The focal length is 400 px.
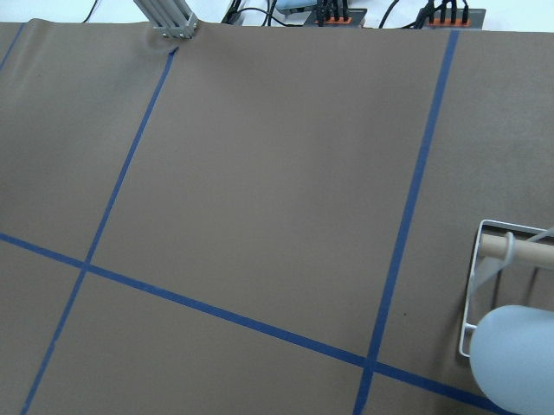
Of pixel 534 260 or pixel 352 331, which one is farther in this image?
pixel 352 331

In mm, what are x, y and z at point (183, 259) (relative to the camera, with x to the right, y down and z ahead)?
(-119, 67, 501)

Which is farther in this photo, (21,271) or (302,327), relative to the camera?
(21,271)

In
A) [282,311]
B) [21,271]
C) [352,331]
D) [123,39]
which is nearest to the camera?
[352,331]

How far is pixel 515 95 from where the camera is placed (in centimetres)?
43.5

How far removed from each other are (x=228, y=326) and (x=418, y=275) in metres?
0.215

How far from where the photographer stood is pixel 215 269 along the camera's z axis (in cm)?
48.2

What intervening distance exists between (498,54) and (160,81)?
0.460 m

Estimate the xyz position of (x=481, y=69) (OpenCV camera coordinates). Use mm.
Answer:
(233, -156, 456)

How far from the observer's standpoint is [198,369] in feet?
1.470

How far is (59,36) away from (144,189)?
40.7 centimetres

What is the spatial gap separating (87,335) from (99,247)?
115 mm

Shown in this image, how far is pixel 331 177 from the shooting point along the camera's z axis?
47.3cm

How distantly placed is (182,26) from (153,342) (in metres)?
0.449

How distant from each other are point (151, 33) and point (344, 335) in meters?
0.557

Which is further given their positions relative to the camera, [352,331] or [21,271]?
[21,271]

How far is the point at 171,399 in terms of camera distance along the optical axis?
447 millimetres

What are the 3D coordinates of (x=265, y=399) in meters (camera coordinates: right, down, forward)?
(-0.013, 0.200, 0.415)

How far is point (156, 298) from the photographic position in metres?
0.495

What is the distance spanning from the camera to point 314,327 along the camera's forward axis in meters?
0.423

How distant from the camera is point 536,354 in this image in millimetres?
234

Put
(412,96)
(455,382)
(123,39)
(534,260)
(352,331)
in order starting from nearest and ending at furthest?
(534,260), (455,382), (352,331), (412,96), (123,39)

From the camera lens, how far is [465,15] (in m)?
0.556
